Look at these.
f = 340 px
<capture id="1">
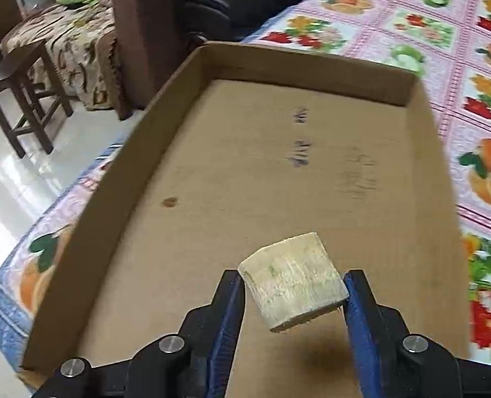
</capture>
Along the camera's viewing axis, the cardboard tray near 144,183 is 23.8 cm out.
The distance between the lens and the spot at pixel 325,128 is 26.7 cm.
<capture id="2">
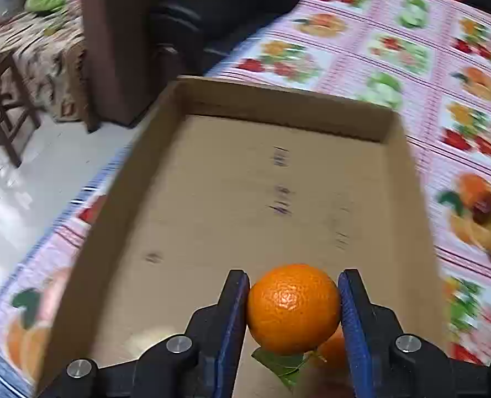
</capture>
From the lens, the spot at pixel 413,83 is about 36.8 cm away.
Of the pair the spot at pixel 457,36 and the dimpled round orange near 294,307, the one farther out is the spot at pixel 457,36.
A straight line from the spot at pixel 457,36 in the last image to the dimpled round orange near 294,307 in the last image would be 54.3 cm long.
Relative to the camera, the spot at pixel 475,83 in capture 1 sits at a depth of 31.0 cm.
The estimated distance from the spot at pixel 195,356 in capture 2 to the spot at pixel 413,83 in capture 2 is 40.6 cm.
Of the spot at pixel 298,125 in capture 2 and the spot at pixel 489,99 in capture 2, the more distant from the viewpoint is the spot at pixel 489,99 in capture 2.
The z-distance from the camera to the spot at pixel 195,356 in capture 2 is 7.9 cm.
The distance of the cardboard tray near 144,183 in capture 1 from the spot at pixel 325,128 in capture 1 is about 14.7 cm.
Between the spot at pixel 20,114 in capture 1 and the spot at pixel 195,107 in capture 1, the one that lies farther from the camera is the spot at pixel 20,114 in capture 1.
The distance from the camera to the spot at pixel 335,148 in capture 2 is 29.1 cm.
